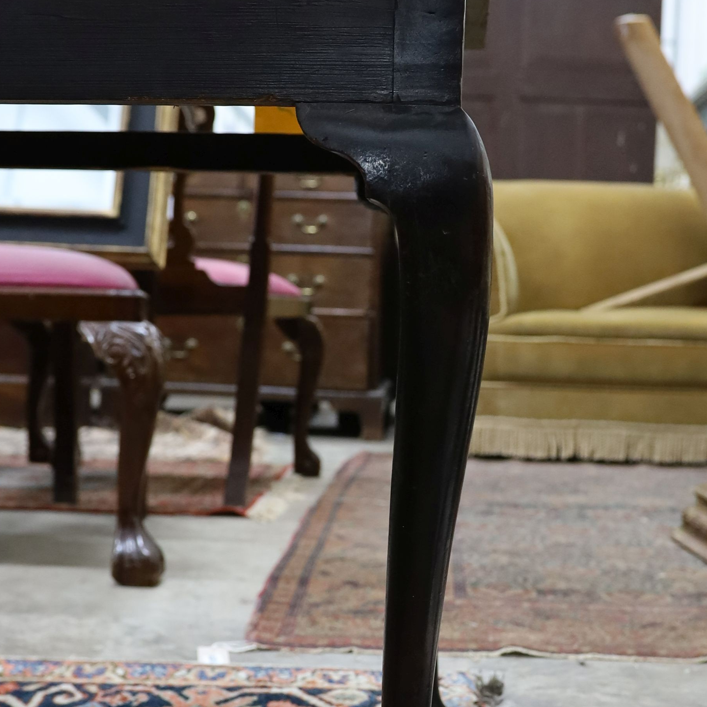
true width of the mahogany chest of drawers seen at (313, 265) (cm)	82
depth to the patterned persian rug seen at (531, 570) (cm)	287
